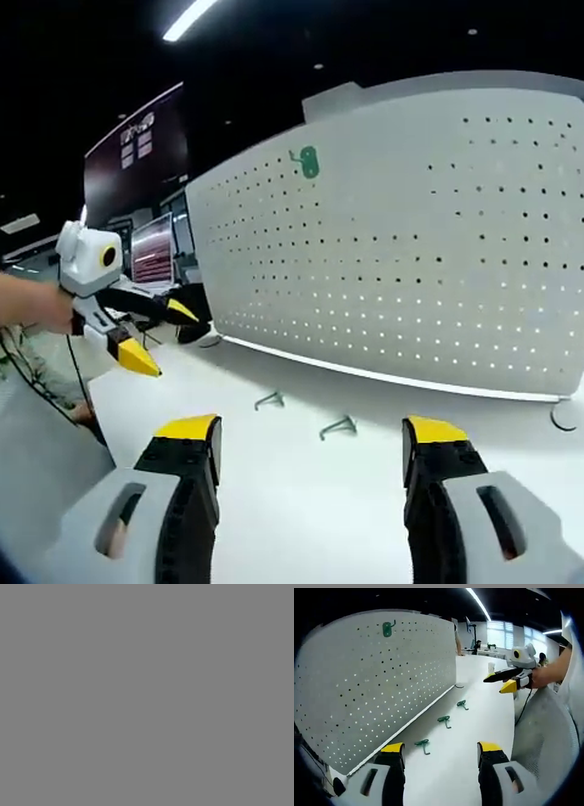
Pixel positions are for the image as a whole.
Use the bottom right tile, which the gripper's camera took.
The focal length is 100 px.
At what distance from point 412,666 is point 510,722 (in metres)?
0.398

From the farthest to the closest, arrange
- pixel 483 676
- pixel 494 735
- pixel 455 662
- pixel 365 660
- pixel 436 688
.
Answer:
pixel 483 676
pixel 455 662
pixel 436 688
pixel 494 735
pixel 365 660

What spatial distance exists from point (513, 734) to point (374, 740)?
44.5cm

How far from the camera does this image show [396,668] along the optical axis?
23.6 cm

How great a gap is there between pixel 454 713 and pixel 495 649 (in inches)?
155.47

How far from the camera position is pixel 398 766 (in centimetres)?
6.4

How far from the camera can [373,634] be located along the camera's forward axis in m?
0.144

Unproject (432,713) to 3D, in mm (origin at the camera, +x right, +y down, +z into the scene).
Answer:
(-31, 56, 375)

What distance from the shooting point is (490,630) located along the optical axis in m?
3.909

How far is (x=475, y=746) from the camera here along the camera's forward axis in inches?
9.26

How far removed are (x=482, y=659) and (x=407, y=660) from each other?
1413 millimetres

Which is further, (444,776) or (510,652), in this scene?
(510,652)

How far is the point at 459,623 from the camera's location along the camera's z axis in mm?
4116

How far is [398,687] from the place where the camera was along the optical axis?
26.2 centimetres

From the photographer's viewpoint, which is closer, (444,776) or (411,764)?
(444,776)

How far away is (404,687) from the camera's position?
280 mm

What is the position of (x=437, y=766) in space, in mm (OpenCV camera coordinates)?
(-6, 169, 199)
